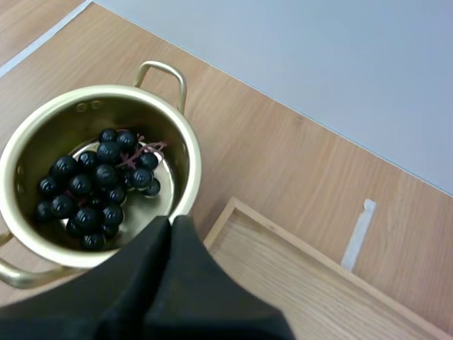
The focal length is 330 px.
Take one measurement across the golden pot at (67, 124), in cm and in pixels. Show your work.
Real size ≈ 16.2 cm
Edge pixels: (0, 211), (194, 135)
Apparent size = √((194 - 0)² + (211 - 135)²) = 208 px
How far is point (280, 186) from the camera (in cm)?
34.9
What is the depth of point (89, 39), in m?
0.43
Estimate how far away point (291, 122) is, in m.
0.39
